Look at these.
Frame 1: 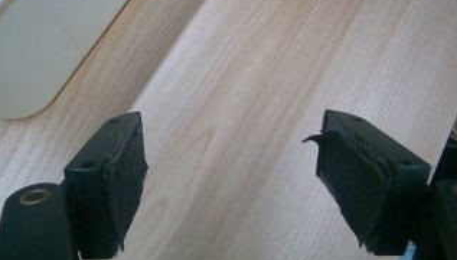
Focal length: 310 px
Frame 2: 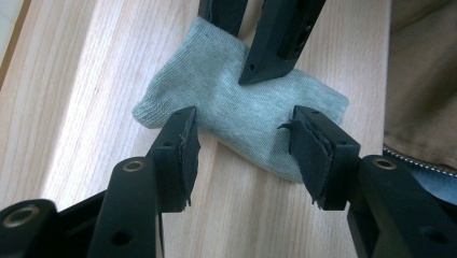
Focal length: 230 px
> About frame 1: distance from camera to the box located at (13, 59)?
around 13.3 cm
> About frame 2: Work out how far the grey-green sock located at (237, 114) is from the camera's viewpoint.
around 10.6 cm
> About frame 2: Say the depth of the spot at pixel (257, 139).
around 10.0 cm
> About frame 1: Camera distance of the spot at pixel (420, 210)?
around 7.7 cm
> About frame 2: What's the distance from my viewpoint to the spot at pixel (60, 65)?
around 13.8 cm
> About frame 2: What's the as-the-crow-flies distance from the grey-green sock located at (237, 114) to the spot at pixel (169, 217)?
around 6.4 cm
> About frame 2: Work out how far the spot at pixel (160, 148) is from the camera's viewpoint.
around 7.1 cm
